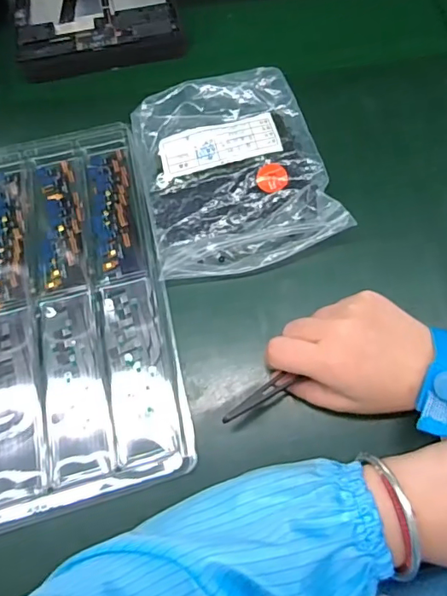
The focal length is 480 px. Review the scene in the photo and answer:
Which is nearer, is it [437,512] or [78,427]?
[437,512]

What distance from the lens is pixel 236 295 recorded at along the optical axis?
1.208 ft

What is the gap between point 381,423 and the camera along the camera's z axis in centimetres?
33.8

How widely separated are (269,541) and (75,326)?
0.633 ft

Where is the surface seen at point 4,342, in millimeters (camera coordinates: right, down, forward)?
(-150, 25, 370)

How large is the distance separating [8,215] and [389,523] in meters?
0.345

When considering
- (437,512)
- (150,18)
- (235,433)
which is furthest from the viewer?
(150,18)

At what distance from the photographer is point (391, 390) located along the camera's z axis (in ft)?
0.981

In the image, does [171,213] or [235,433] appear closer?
[235,433]

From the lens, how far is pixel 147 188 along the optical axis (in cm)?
39.3

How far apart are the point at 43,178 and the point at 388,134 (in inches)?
11.58

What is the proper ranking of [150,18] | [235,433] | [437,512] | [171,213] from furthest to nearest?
[150,18] > [171,213] > [235,433] > [437,512]

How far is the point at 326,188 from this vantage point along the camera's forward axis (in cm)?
37.3

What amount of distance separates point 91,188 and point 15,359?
13.8cm

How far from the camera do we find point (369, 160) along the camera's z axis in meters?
0.384

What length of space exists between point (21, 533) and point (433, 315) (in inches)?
11.86

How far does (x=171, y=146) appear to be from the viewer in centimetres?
38.9

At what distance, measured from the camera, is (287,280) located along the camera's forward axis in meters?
0.361

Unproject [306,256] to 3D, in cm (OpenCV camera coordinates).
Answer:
(6.4, -3.4, 36.0)

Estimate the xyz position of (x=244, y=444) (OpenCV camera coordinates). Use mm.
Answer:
(16, 91, 341)

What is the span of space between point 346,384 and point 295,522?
0.076 meters

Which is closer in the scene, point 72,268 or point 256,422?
point 256,422

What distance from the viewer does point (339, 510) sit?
0.274m
